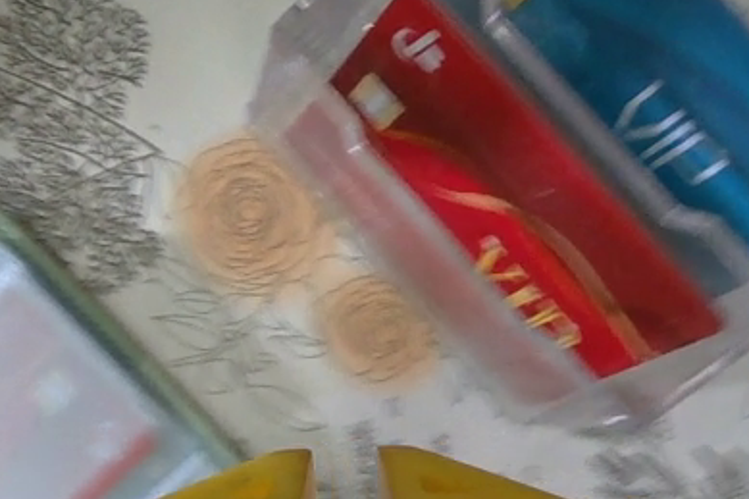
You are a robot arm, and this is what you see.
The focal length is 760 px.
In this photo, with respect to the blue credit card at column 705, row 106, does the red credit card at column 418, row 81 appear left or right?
left
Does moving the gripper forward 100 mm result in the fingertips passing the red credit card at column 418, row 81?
yes
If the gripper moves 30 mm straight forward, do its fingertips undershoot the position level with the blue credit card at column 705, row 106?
yes
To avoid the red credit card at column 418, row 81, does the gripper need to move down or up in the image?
down
